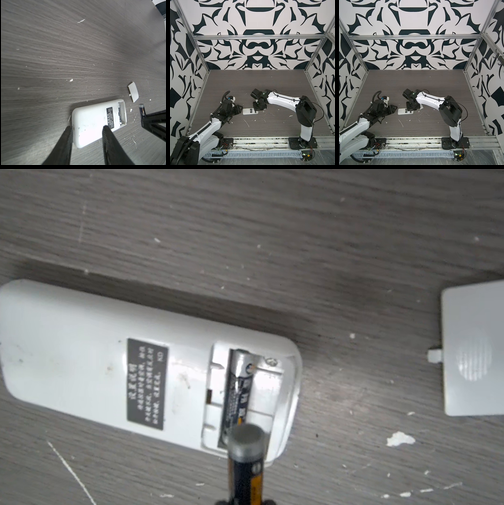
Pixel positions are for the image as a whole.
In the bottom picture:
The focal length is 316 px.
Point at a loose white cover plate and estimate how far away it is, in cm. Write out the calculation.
Position in the image: (498, 348)
Endpoints: (492, 280), (496, 415)
Apparent size = √((496 − 492)² + (415 − 280)²) = 135 px
True size ≈ 4.8 cm
Distance from the camera = focal length × true size ÷ apparent size = 316 × 4.8 ÷ 135 = 11.2 cm
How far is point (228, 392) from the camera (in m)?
0.125
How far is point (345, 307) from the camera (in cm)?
12.2
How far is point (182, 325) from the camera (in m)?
0.122
